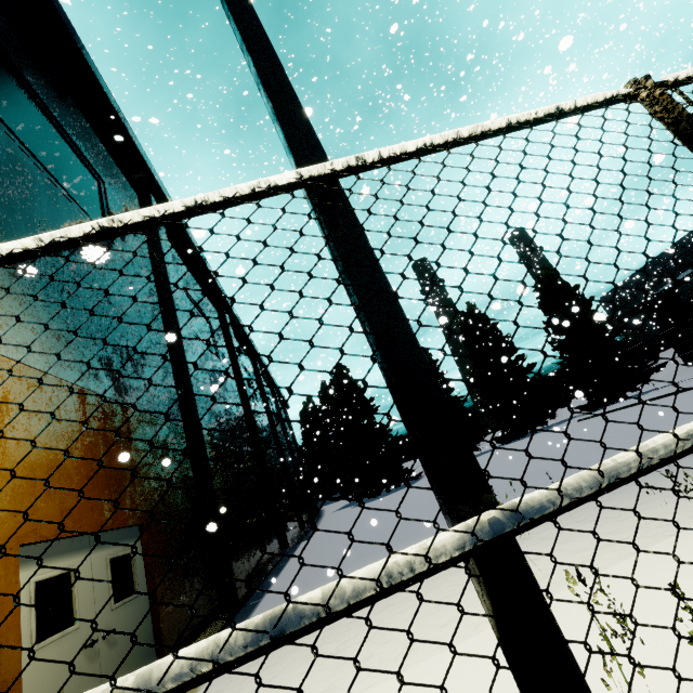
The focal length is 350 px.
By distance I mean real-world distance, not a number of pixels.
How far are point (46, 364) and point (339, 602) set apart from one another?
269 inches

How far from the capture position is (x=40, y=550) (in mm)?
4629

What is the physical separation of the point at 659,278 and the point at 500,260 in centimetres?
8570

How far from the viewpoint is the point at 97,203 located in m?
10.3

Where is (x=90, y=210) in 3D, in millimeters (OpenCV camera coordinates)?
(-7102, -3769, 9609)

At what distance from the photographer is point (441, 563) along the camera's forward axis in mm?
1003

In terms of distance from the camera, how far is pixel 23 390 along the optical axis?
505 centimetres

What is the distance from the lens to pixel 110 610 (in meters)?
5.49

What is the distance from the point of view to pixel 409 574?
3.26ft

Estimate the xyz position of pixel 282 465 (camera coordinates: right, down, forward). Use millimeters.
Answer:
(-5424, 9982, 29172)

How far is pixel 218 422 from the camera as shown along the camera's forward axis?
14625 millimetres

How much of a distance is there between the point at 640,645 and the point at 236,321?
25361 mm

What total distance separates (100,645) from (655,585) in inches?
274

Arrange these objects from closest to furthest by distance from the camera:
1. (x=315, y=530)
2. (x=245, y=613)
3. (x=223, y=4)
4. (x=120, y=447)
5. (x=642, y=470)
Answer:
(x=315, y=530), (x=642, y=470), (x=223, y=4), (x=120, y=447), (x=245, y=613)

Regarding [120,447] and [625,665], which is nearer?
[625,665]

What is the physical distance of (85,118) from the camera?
36.8 feet

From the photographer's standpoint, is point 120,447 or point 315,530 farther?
point 120,447

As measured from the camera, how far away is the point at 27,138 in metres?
7.69

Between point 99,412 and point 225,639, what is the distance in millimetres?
7279

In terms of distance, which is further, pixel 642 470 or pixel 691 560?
pixel 691 560

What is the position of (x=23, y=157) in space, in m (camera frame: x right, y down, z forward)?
(-6.57, -3.84, 7.04)

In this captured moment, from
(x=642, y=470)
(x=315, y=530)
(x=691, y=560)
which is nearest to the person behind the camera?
(x=315, y=530)

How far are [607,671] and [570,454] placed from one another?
1219 centimetres
